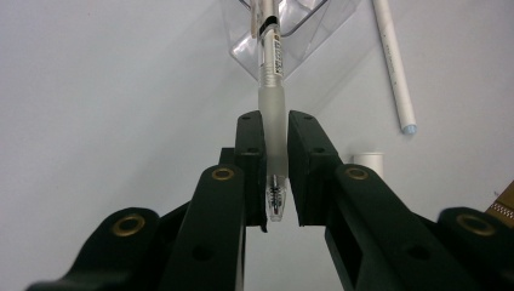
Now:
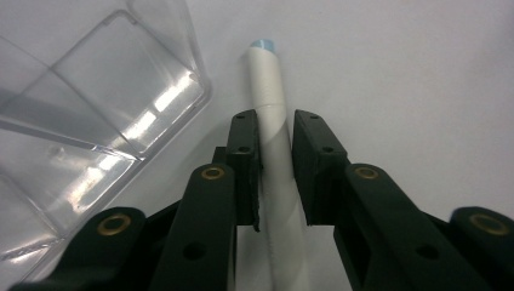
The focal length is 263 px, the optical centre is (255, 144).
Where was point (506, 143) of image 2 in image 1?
[484, 36]
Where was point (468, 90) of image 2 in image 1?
[469, 12]
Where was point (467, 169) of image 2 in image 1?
[465, 46]
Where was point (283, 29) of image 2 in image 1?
out of view
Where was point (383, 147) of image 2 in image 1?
[428, 35]
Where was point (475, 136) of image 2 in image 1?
[470, 32]
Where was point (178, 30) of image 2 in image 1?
out of view
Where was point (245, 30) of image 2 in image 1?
out of view
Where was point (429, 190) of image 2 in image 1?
[447, 54]
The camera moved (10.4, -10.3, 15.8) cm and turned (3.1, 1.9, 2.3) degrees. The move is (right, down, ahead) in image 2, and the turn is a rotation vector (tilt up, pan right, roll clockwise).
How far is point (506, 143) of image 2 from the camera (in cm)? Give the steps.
Same point in image 1: (484, 36)
Lens distortion: small
Without the rotation = (484, 36) rotated by (-3.1, -1.9, -2.3) degrees = (461, 47)
Parallax in y = 47 - 143 = -96 px
Pixels from centre = 47 - 144 = -97 px
Depth = (focal length · move down - pixels from centre · move ahead) / parallax = (263 · (-10.3) - (-97) · 15.8) / (-96) = (-2708.9 - (-1532.6)) / (-96) = -1176.3 / (-96) = 12.3 cm
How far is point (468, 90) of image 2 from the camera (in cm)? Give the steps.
Same point in image 1: (469, 12)
Lens distortion: small
Without the rotation = (469, 12) rotated by (-3.1, -1.9, -2.3) degrees = (445, 25)
Parallax in y = 25 - 90 = -65 px
Pixels from centre = 25 - 144 = -119 px
Depth = (focal length · move down - pixels from centre · move ahead) / parallax = (263 · (-10.3) - (-119) · 15.8) / (-65) = (-2708.9 - (-1880.2)) / (-65) = -828.7 / (-65) = 12.7 cm
